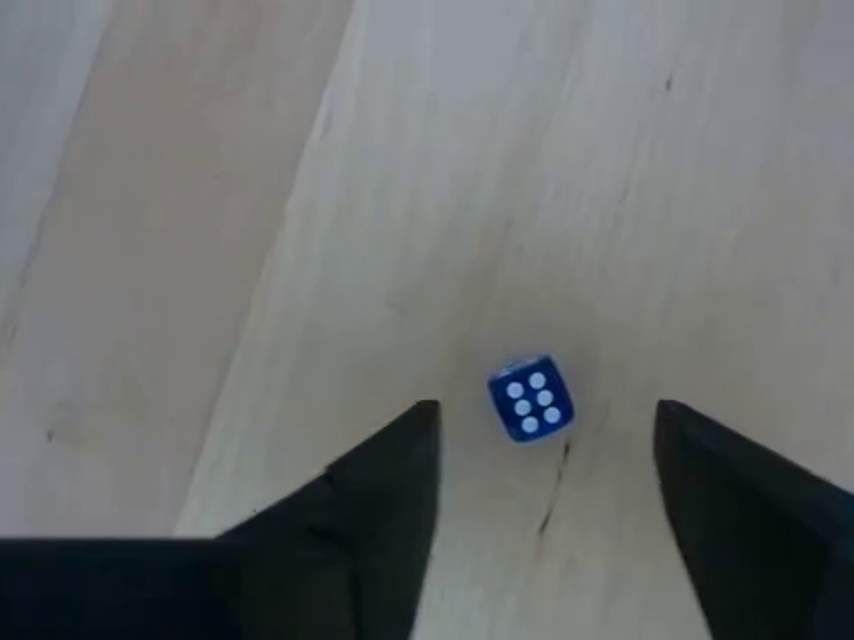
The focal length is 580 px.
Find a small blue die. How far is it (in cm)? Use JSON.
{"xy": [525, 384], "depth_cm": 12.1}
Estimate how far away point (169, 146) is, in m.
0.120
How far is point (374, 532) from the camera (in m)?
0.067
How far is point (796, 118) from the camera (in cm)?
12.6
